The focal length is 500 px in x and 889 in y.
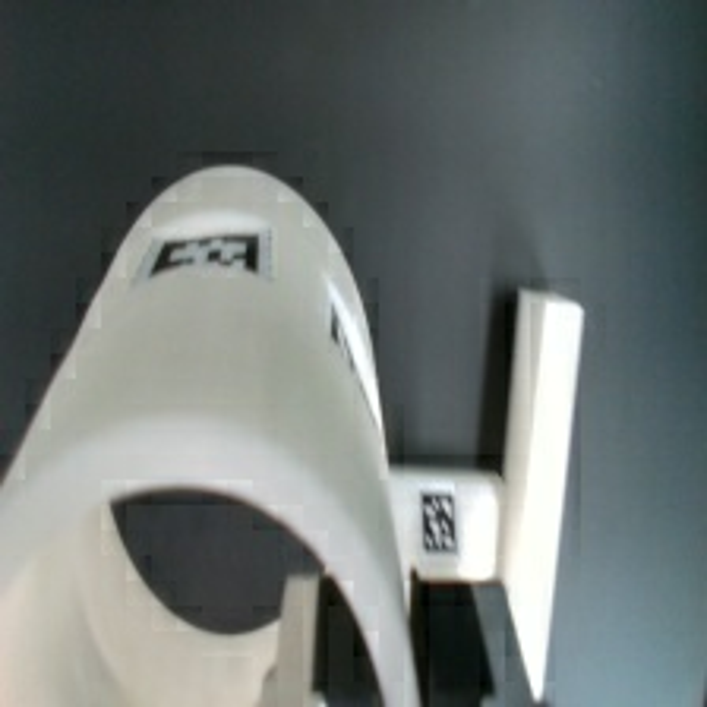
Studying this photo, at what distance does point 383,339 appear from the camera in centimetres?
28.4

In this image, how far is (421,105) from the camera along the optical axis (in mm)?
273

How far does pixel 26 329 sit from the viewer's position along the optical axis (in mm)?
252

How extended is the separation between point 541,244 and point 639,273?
66 mm

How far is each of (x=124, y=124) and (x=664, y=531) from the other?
0.356 meters

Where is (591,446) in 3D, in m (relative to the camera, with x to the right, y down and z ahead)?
(0.147, 0.035, 0.316)

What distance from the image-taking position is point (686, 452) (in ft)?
1.081

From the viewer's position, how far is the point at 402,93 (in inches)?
10.64

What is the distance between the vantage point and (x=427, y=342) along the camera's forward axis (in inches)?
11.39

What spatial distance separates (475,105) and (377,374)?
10.0 centimetres

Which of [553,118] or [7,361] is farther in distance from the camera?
[553,118]

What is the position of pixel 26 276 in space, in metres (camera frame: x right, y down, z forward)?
(-0.165, -0.020, 0.249)

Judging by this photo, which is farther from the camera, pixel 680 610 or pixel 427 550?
pixel 680 610

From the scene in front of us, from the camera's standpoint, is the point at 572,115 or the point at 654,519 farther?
the point at 654,519

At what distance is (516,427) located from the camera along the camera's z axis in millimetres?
294

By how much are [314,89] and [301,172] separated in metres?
0.025

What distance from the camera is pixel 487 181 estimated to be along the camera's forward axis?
0.284 meters

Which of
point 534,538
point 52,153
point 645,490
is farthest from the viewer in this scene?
point 645,490

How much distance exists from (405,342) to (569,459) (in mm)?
117

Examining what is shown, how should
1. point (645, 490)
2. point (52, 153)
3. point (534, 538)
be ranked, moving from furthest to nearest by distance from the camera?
point (645, 490) > point (534, 538) > point (52, 153)

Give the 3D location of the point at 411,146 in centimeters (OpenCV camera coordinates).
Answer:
(2.9, -6.2, 27.4)

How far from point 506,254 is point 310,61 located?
0.417ft

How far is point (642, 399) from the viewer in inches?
12.54
